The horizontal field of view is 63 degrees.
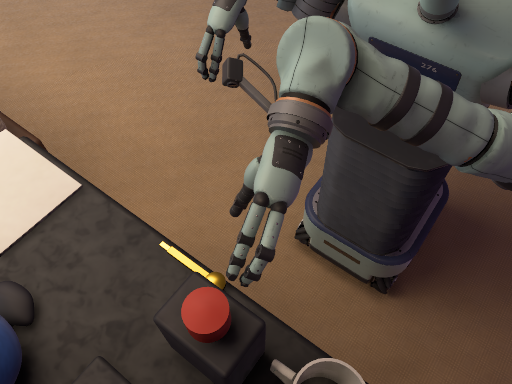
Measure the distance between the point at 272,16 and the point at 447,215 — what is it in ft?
4.989

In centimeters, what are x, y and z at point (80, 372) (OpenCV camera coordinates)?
(-27.3, 28.1, 65.5)

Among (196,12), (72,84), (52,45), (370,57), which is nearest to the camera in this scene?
(370,57)

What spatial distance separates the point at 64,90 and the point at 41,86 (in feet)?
0.426

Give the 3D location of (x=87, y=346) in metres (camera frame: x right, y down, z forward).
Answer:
(-0.271, 0.248, 0.677)

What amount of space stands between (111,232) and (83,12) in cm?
219.8

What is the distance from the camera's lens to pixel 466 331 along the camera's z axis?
4.689 feet

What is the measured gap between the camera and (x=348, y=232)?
132.9cm

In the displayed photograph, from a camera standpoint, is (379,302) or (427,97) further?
(379,302)

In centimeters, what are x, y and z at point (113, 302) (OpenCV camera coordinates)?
(-24.3, 18.8, 71.7)

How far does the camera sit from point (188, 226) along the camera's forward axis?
1.674 meters

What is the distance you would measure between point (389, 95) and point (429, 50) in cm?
42.7

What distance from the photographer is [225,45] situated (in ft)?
7.604

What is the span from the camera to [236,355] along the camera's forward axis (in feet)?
1.746

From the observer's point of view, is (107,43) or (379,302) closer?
(379,302)

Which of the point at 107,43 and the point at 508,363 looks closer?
the point at 508,363

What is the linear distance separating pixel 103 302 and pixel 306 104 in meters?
0.522

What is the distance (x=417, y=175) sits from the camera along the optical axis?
966 mm

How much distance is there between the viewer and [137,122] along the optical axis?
199.7 centimetres

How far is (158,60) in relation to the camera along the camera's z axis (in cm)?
225.2

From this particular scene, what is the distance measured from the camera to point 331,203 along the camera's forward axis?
1262 millimetres

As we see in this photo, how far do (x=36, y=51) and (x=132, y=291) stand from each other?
2089 mm

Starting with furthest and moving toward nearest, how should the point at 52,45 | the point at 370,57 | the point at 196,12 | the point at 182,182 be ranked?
the point at 196,12 → the point at 52,45 → the point at 182,182 → the point at 370,57
